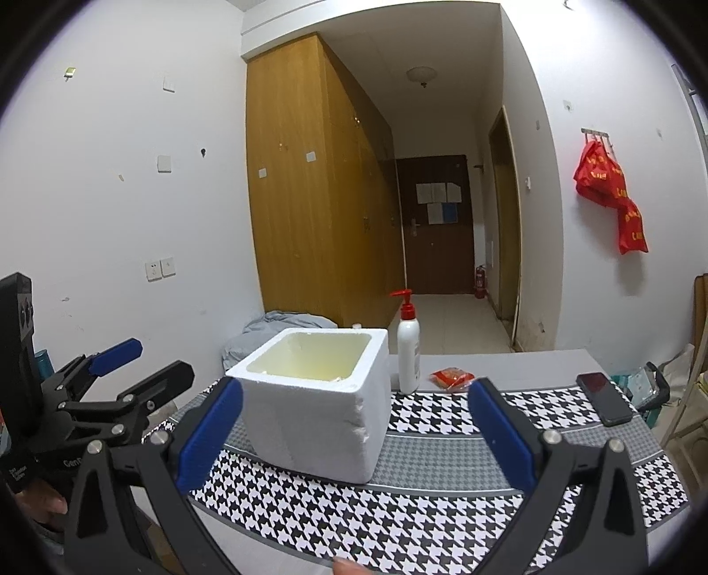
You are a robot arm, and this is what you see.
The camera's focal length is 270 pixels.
The distance between the lens and the spot at (462, 151) is 3.2 meters.
In camera coordinates, the spot at (415, 239) has a depth of 3.8 meters.
In this image, the depth of the spot at (324, 529) is roughly 0.2 meters.
